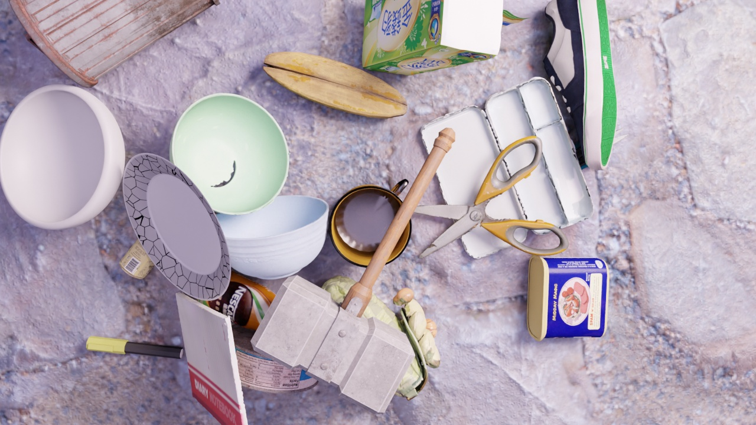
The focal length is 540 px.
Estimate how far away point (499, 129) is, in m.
0.720
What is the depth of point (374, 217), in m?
0.658
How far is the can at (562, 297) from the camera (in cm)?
75.2
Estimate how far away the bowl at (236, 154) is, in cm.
68.4
